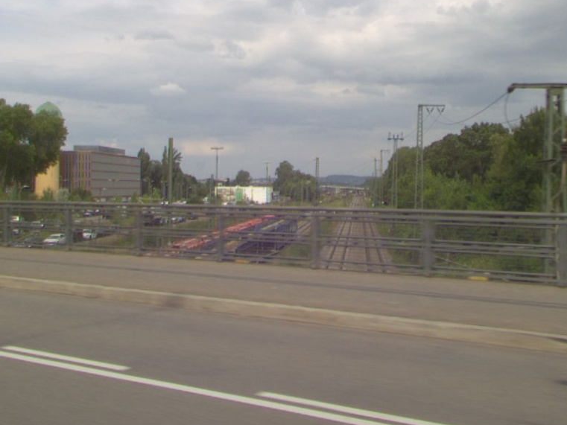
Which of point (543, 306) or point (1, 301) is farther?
point (1, 301)

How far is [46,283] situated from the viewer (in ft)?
36.5

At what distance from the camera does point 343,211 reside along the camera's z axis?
488 inches

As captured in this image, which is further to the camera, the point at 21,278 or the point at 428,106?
the point at 428,106

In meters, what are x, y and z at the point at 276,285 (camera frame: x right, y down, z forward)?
(-0.11, 1.03, 10.92)

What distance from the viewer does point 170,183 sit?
244 ft

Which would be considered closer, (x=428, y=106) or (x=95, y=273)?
(x=95, y=273)

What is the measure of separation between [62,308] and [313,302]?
3.29 metres

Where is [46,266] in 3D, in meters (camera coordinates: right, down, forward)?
(-4.26, 0.92, 13.17)

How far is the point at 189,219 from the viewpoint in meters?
14.1

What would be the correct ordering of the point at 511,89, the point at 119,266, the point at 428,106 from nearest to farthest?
the point at 119,266 < the point at 511,89 < the point at 428,106

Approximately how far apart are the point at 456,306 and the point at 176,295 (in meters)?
3.68

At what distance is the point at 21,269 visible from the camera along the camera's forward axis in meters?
12.7

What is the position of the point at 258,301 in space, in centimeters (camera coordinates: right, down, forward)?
(-32, 111, 956)

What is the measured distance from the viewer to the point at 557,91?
22105 mm

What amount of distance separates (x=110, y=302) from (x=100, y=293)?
360 mm

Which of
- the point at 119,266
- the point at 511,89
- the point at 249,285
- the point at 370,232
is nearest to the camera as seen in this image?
the point at 249,285

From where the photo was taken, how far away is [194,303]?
966 cm

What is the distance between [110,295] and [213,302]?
1812 mm

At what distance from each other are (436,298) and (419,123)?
63.8 m

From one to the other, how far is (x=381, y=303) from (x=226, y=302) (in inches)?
77.7

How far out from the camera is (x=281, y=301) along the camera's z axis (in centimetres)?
951

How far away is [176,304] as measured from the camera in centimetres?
981
